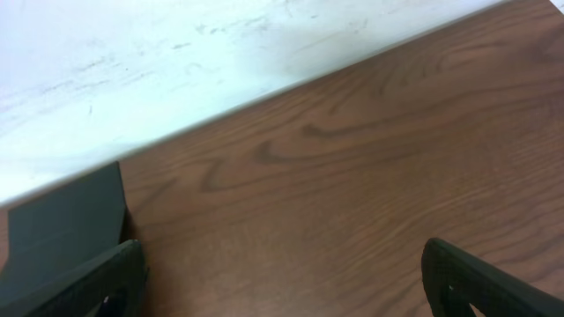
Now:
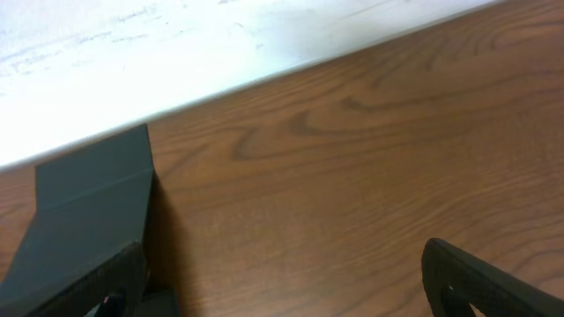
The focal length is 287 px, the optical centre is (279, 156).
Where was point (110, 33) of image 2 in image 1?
[72, 81]
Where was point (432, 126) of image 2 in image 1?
[388, 147]
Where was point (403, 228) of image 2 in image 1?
[366, 249]
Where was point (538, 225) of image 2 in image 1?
[491, 237]
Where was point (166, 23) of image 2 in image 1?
[126, 69]
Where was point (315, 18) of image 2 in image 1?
[269, 53]
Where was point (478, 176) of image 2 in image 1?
[434, 193]
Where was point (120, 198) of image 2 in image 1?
[92, 238]
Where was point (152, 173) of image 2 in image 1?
[125, 209]
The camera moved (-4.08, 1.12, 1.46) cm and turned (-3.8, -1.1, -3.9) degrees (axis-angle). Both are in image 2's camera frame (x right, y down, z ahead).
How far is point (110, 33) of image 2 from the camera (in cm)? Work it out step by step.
Same point in image 1: (72, 81)
Lens distortion: small
Corrected for the turn = (72, 81) rotated by (3.8, 1.1, 3.9) degrees = (82, 47)
Parallax in x = 82 - 110 = -28 px
Pixels from centre = 82 - 279 = -197 px
Depth = (focal length * move right - pixels from centre * move ahead) / parallax = (287 * (-4.08) - (-197) * 1.46) / (-28) = (-1170.96 - (-287.62)) / (-28) = -883.34 / (-28) = 31.5 cm
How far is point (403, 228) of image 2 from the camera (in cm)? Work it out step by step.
Same point in image 1: (366, 249)
Lens distortion: small
Corrected for the turn = (366, 249) rotated by (3.8, 1.1, 3.9) degrees = (364, 235)
Parallax in x = 364 - 403 = -39 px
Pixels from centre = 364 - 279 = 85 px
Depth = (focal length * move right - pixels from centre * move ahead) / parallax = (287 * (-4.08) - 85 * 1.46) / (-39) = (-1170.96 - 124.1) / (-39) = -1295.06 / (-39) = 33.2 cm
